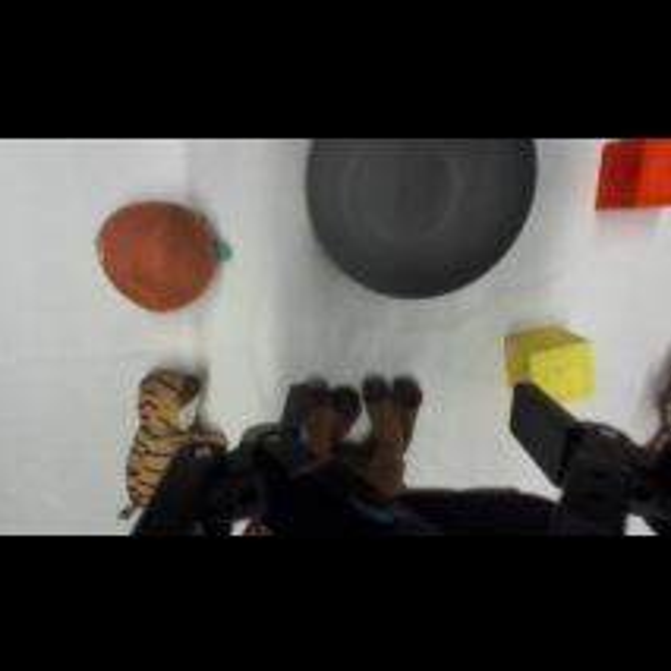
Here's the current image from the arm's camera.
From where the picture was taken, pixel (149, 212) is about 31.1 centimetres away.
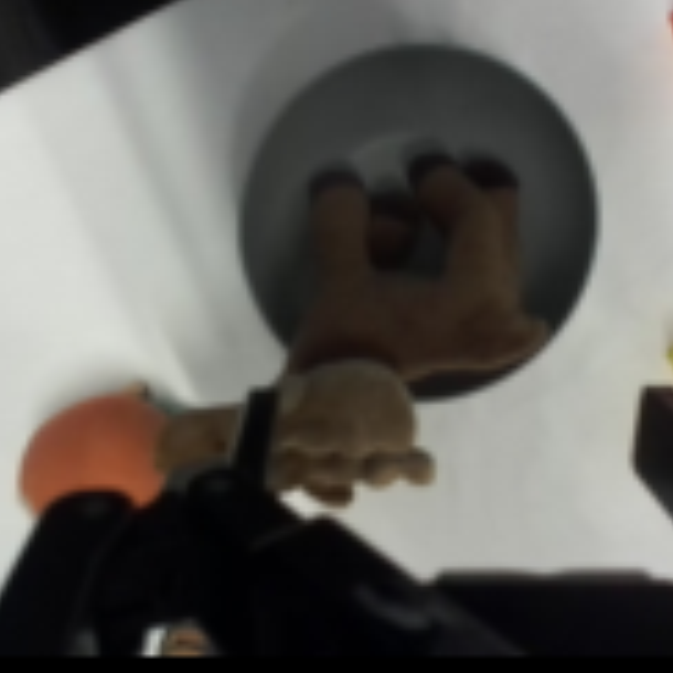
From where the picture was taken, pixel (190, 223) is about 38.8 centimetres away.
